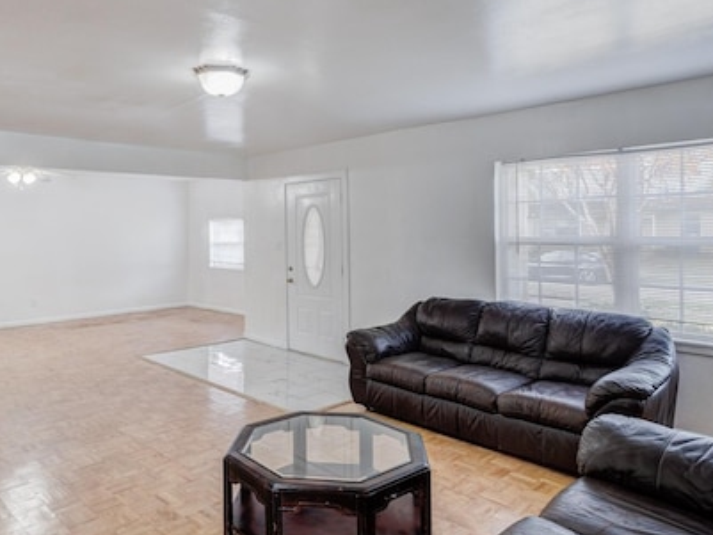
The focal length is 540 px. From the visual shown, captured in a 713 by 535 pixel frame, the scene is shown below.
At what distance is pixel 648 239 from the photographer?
13.2 ft

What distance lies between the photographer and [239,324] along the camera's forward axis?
26.8 ft

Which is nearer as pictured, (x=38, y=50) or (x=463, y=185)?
(x=38, y=50)

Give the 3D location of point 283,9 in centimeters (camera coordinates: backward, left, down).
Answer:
(-221, 31, -110)

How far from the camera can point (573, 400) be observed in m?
3.45

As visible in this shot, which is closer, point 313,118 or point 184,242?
point 313,118

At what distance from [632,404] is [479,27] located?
2068mm

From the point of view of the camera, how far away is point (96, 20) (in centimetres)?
221

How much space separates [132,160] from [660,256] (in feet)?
15.9

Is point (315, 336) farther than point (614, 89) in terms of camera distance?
Yes

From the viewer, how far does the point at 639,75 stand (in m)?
3.58

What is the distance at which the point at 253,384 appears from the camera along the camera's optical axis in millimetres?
5047

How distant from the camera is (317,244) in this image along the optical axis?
20.2ft

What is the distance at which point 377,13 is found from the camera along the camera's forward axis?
2.32 meters

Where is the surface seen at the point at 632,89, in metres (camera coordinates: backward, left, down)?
(-3.94, -1.87, -1.24)

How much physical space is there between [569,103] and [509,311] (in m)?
1.62

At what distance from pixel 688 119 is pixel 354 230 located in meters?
2.97

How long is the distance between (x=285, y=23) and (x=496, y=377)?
2.71 meters

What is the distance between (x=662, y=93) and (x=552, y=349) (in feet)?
6.11

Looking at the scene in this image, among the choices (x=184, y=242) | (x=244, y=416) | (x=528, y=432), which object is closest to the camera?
(x=528, y=432)

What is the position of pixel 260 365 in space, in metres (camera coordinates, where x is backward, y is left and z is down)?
(-5.79, 1.05, 1.03)

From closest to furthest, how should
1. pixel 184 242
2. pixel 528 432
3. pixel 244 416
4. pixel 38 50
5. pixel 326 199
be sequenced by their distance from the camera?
pixel 38 50 → pixel 528 432 → pixel 244 416 → pixel 326 199 → pixel 184 242

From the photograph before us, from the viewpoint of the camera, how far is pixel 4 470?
3.13m
